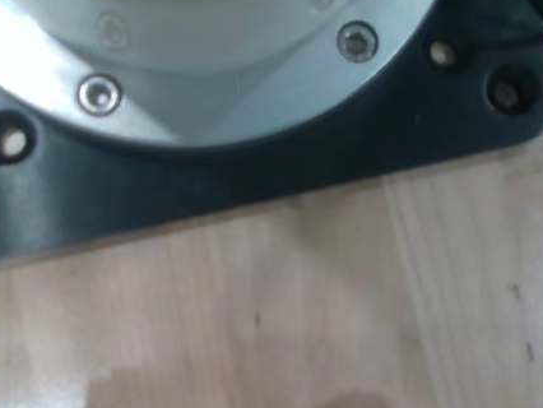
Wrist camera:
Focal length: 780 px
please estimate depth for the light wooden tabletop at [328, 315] 6.9 in.
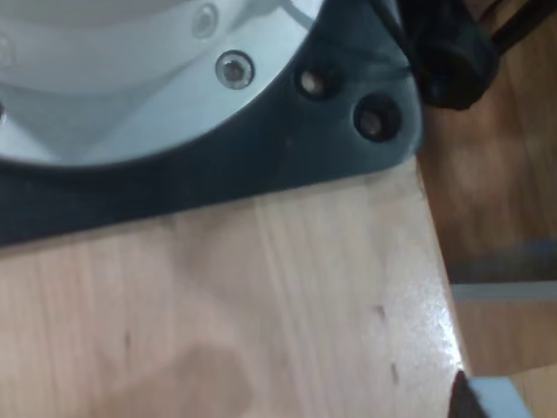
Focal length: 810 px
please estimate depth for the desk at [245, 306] 7.4 in.
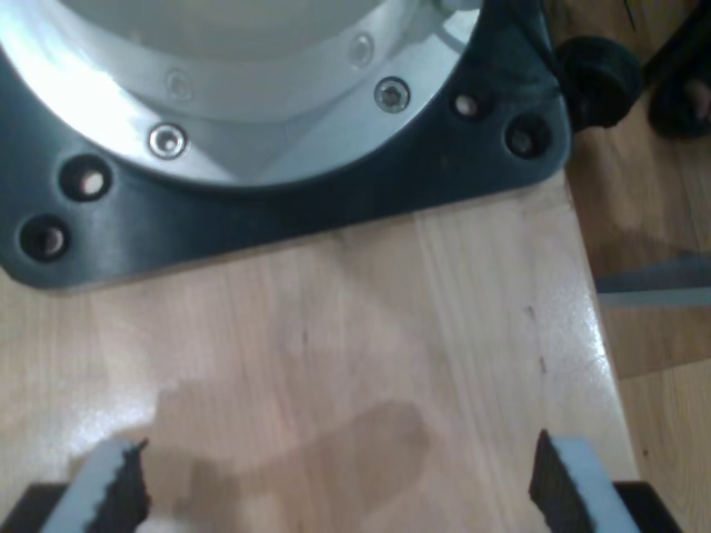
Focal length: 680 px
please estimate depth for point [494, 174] 6.9 in.
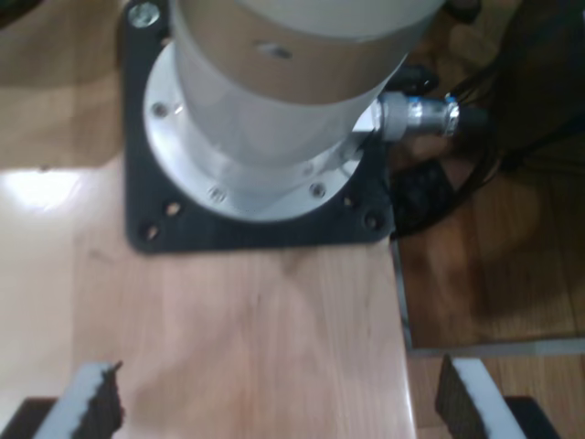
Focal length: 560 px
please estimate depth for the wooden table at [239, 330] 11.5 in.
